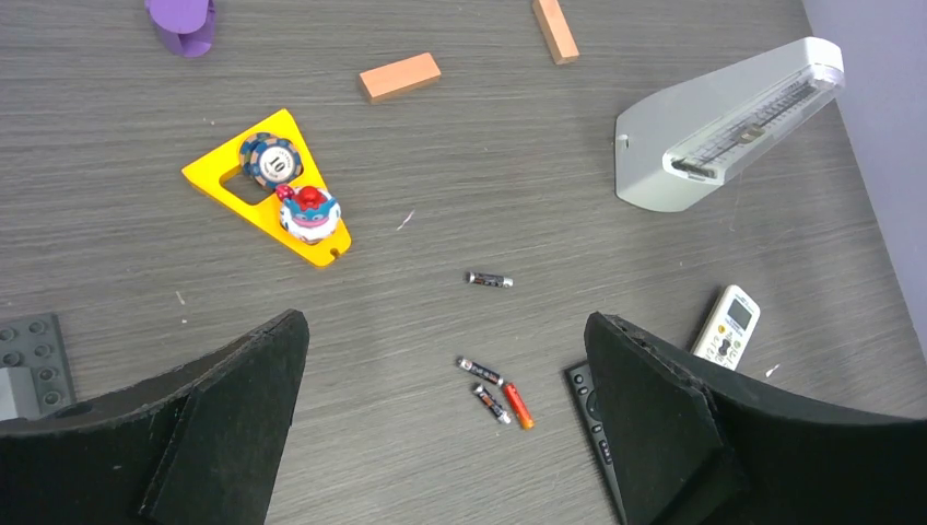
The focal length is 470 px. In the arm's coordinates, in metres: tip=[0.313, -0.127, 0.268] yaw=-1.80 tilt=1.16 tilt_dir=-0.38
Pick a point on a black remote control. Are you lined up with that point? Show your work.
Black remote control: pixel (577, 374)
Where the gripper would land if lowered straight down: (353, 364)
Offset right in the picture ≈ 0.203 m
Offset up in the picture ≈ -0.005 m
Picture right, in the arm's axes = (cos(yaw), sin(yaw)) = (cos(-1.80), sin(-1.80)) = (-0.227, -0.974)
Picture up, in the arm's axes = (-sin(yaw), cos(yaw)) = (0.974, -0.227)
Move = offset right × picture right + offset up × picture up = 0.203 × (-0.227, -0.974) + (-0.005) × (0.974, -0.227) = (-0.051, -0.197) m
New position = tip + move = (0.313, -0.127) + (-0.051, -0.197) = (0.262, -0.324) m
Distance to move = √((-0.051)² + (-0.197)²) = 0.203 m
Lined up (within 0.02 m)? 0.203 ≥ 0.02, so no
